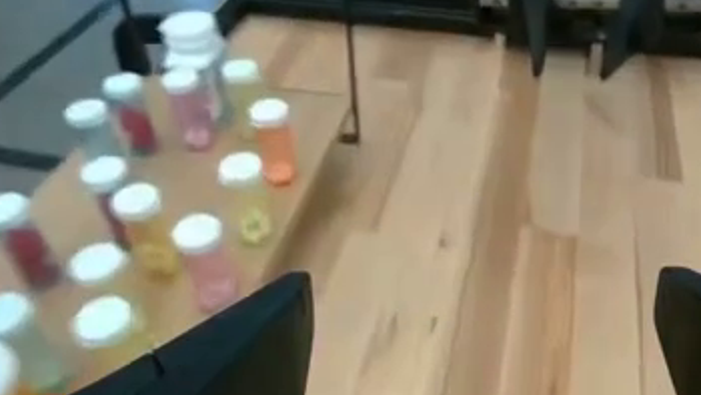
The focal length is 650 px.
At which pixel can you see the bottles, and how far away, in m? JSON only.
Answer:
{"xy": [159, 221], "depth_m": 0.404}

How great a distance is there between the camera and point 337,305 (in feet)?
1.512

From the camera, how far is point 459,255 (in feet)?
1.592

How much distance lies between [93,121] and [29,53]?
7.341 ft

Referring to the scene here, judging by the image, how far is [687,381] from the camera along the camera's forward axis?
9.1 centimetres

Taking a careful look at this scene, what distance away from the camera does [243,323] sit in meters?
0.086

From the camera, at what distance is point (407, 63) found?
69.3 centimetres

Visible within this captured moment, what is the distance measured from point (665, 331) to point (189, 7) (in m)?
2.679

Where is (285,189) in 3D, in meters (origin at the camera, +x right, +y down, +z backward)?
(-0.046, -0.006, -0.487)

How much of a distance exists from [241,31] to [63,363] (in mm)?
475

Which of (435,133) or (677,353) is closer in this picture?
(677,353)

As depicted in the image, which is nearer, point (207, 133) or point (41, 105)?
point (207, 133)

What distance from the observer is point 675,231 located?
48.4cm

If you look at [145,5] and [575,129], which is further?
[145,5]

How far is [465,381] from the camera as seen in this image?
407 millimetres

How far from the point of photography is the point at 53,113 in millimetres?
2142

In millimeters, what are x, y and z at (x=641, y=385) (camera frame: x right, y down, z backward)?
(184, 119, -392)

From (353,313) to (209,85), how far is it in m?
0.213
